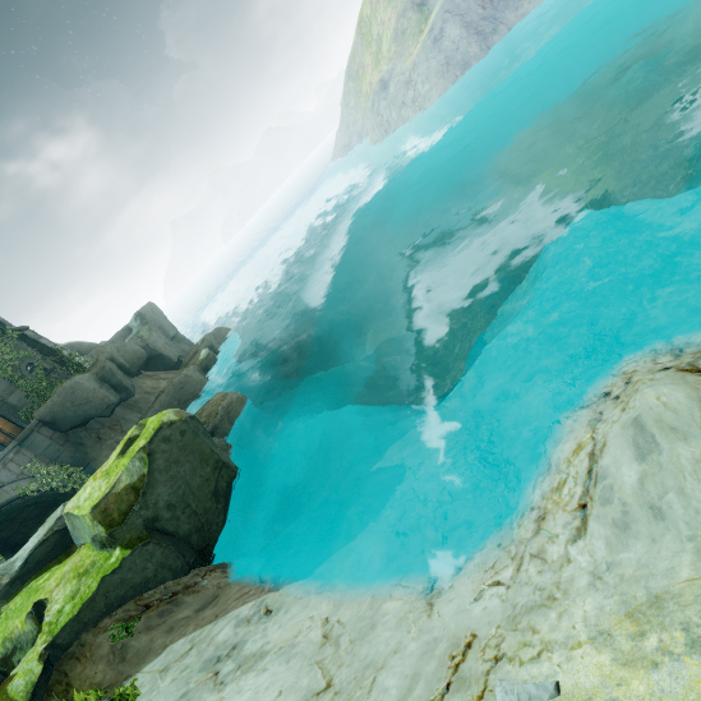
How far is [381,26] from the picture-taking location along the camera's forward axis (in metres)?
47.7

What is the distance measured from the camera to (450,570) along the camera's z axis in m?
5.32

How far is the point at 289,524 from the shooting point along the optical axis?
31.8ft

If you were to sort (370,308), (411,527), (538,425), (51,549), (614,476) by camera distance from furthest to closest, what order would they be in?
(370,308) → (51,549) → (411,527) → (538,425) → (614,476)

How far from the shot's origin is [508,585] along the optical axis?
4.36m

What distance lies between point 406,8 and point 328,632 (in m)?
47.0

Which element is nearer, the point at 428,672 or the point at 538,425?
the point at 428,672

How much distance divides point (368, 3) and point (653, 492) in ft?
214

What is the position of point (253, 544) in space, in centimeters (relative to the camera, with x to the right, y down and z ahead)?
(-248, 493, 1052)

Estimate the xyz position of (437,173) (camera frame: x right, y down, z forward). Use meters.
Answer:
(6.26, -12.86, 29.26)

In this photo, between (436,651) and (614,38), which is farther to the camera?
(614,38)

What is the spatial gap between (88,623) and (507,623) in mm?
7499

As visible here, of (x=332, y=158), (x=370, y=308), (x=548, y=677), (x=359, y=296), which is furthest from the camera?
(x=332, y=158)

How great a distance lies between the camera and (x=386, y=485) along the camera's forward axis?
810 centimetres

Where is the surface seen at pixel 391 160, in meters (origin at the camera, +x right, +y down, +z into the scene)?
(3.78, -17.71, 37.49)

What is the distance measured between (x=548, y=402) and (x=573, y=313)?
1.94m

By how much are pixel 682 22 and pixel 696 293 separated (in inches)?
922

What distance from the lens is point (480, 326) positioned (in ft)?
53.2

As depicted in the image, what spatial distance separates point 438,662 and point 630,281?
242 inches

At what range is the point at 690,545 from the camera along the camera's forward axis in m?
3.32

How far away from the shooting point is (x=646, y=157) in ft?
60.4

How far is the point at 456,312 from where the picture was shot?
2080 cm
